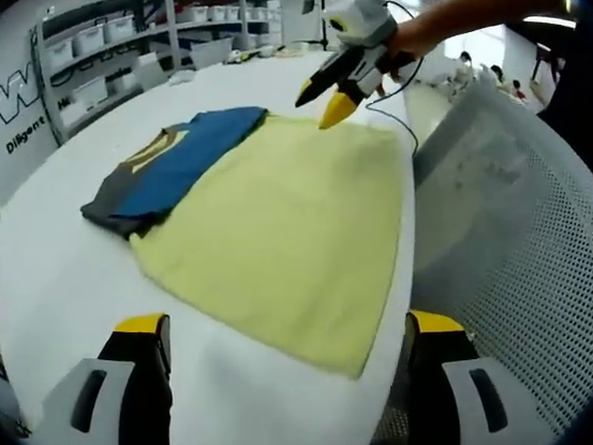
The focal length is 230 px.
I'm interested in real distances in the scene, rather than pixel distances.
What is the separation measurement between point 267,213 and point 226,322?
0.114 metres

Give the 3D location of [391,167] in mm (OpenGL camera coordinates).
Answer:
(130, 73, -284)

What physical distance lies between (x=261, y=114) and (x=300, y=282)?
32.5cm

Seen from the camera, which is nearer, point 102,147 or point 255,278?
point 255,278

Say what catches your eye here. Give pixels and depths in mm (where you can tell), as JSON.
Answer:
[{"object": "flat pale-yellow rectangular template", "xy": [277, 231], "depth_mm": 211}, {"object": "white round desk", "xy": [73, 268]}]

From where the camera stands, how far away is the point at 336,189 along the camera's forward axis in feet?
0.827

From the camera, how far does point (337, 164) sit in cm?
28.7

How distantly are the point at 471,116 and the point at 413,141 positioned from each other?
0.137 m

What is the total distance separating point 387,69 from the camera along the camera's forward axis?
218 mm

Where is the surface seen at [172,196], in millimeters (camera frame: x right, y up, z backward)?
(-146, 29, -238)

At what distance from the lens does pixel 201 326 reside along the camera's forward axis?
149 mm

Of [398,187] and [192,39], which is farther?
[192,39]

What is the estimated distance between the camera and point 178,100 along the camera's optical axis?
1.913 feet

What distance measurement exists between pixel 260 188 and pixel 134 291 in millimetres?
173

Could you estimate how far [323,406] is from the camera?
4.37 inches

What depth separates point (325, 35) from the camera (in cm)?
169.0

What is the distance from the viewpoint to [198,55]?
1161mm

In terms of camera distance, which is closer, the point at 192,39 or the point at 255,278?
the point at 255,278
